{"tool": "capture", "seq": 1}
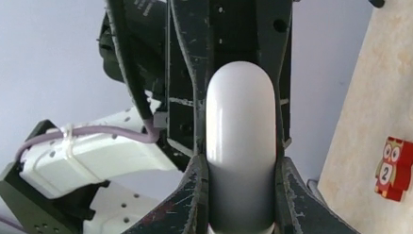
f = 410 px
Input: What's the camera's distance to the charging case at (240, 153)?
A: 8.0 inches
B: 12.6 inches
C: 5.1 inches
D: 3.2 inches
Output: C
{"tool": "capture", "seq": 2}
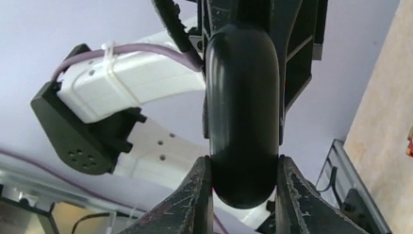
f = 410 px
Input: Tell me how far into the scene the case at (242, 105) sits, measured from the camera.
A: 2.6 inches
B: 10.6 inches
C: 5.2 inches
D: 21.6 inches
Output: C
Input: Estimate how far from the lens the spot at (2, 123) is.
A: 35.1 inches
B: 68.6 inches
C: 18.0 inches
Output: A
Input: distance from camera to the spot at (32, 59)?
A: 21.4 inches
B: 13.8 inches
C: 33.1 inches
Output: C
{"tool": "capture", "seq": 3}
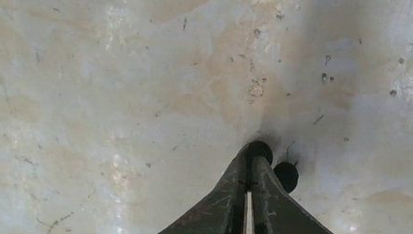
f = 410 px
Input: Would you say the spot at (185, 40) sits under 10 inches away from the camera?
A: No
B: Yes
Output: B
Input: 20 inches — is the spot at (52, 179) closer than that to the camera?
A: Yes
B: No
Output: A
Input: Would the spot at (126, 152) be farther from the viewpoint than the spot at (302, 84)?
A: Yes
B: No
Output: A
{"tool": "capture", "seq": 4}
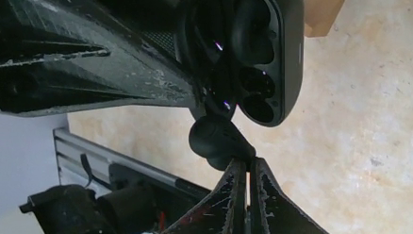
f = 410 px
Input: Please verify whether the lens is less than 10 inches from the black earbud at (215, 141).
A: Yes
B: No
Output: A
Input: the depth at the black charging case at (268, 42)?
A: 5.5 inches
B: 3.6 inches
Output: A
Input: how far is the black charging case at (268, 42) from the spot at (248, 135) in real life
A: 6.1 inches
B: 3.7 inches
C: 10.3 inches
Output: C
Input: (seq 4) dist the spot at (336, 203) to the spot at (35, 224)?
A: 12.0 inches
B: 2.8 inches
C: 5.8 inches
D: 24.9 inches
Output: A
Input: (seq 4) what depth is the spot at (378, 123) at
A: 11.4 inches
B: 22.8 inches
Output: A
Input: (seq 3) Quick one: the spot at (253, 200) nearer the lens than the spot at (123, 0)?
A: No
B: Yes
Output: B
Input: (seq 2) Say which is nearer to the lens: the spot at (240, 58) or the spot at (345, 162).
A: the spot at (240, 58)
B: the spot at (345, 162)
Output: A
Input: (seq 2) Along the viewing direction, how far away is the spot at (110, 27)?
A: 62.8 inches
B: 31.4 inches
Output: B
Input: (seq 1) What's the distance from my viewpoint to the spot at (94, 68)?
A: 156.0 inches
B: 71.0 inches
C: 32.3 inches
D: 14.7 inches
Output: C
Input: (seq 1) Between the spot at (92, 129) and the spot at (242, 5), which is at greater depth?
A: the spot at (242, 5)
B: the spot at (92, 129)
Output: B
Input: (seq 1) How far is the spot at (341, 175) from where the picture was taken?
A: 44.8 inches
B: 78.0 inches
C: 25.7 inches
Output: C
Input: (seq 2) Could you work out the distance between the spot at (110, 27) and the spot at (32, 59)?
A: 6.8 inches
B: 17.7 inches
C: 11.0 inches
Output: A
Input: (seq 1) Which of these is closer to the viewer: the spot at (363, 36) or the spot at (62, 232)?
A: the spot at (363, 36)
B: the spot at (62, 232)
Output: B
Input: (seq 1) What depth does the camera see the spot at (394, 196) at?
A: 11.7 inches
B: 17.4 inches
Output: B
